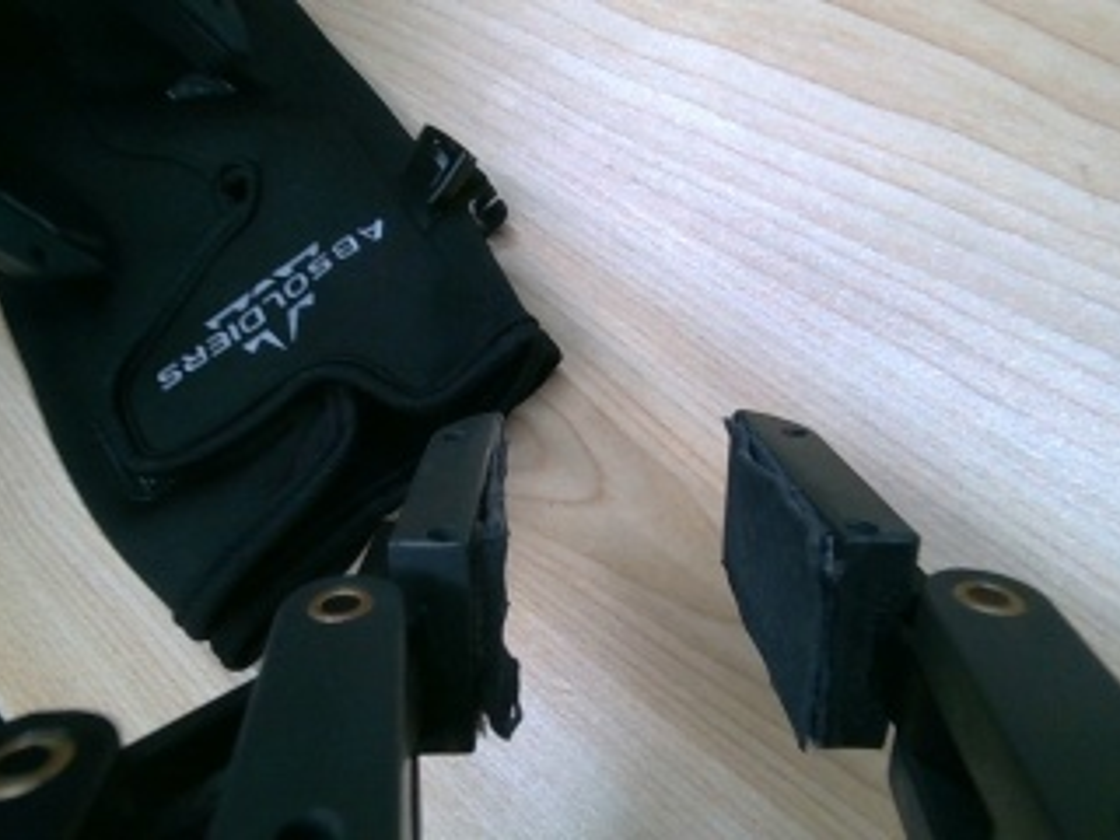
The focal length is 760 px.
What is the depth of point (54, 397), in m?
0.157
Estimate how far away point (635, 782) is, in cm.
13.1
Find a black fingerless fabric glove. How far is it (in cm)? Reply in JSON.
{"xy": [299, 323], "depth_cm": 14.2}
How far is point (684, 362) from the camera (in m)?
0.150
